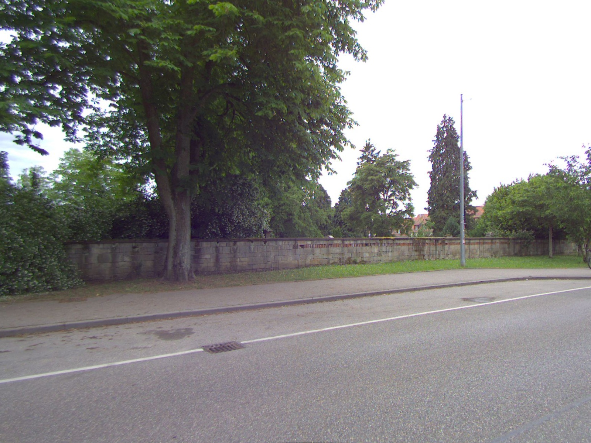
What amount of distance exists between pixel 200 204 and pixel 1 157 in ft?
24.5

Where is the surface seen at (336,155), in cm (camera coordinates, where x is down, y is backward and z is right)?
(-245, -1392, 159)

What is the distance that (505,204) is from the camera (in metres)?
25.5

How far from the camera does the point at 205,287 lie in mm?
10591

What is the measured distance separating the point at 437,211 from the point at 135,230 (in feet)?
158

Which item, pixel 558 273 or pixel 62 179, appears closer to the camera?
pixel 558 273

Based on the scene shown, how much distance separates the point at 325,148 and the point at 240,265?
18.6ft

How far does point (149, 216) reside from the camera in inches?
557

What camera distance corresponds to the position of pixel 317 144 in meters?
12.8

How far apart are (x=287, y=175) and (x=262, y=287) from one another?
19.6ft

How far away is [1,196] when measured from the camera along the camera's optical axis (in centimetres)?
1049

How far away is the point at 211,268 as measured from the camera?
1433cm

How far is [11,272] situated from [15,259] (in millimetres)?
307

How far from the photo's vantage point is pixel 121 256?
12.9 m

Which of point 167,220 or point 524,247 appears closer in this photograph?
point 167,220

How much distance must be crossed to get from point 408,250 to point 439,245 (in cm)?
278

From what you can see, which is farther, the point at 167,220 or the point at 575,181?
the point at 575,181

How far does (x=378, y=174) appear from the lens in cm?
5142

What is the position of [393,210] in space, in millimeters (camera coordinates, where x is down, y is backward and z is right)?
(-1805, -61592, 16807)

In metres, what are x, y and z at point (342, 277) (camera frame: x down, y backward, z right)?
(1.90, -12.89, 1.70)

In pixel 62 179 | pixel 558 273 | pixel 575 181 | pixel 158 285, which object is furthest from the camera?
pixel 62 179

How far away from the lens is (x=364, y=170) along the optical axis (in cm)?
5412

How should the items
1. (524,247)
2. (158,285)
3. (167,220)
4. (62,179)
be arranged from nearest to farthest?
(158,285) → (167,220) → (524,247) → (62,179)
